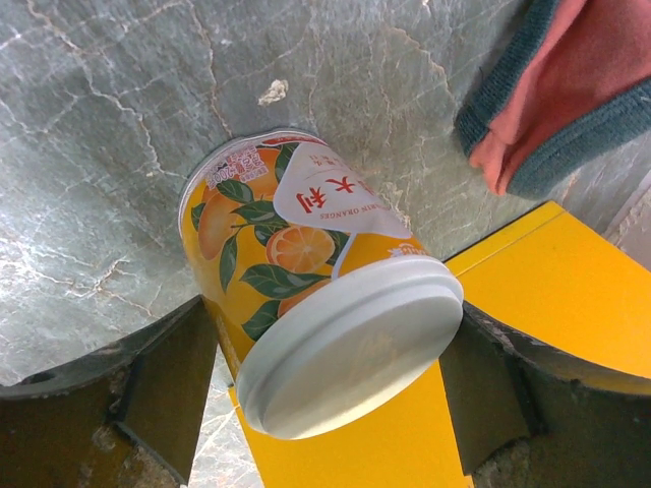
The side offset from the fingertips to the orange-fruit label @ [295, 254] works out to 0.6 cm to the left.
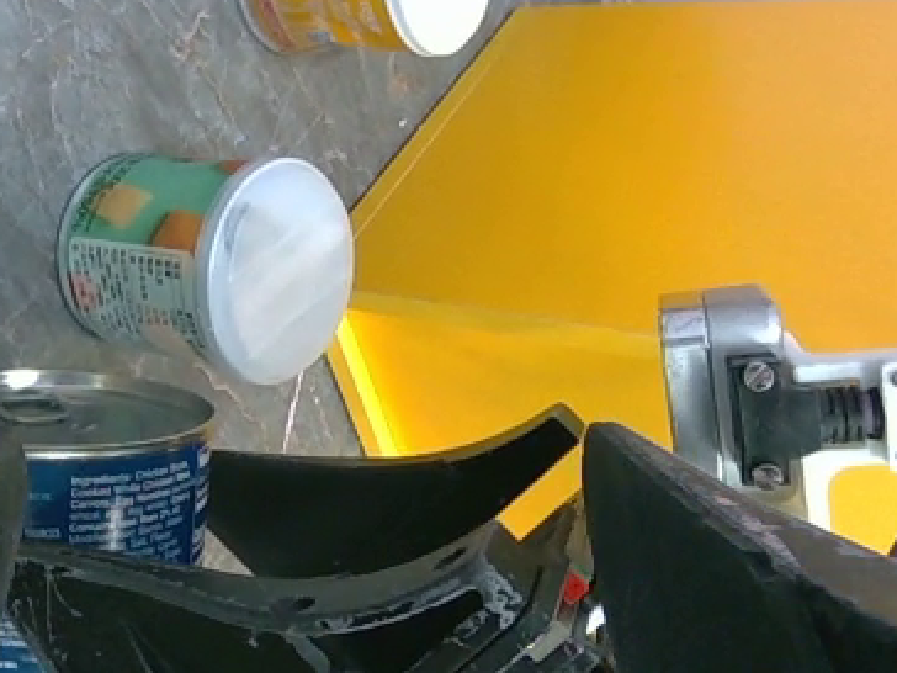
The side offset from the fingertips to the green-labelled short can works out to 2.4 cm to the left.
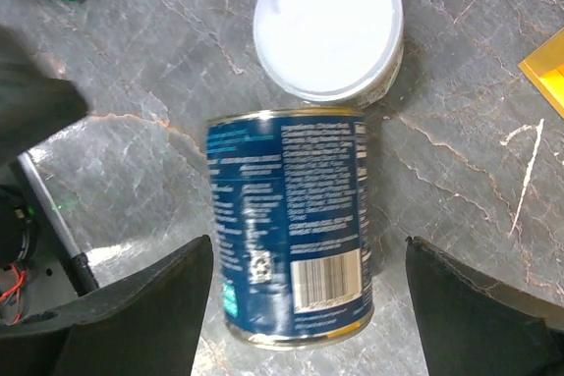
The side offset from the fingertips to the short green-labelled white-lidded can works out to 1.0 cm to the right.
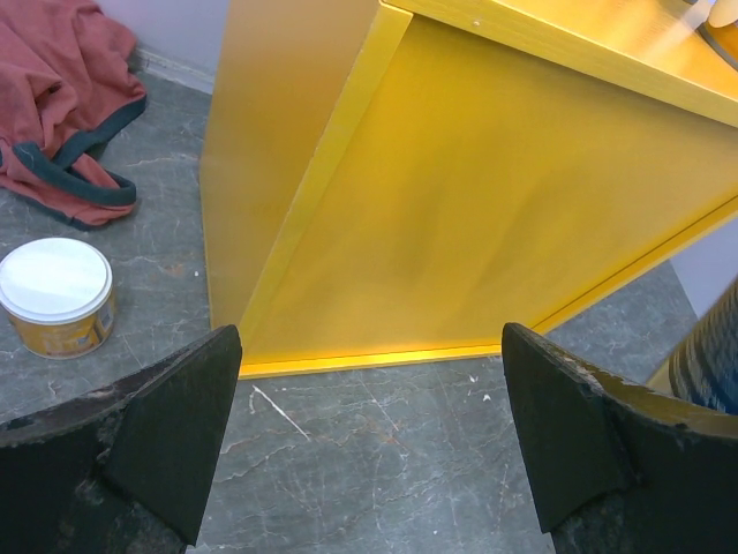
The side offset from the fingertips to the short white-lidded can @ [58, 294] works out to 21.0 cm to the left.
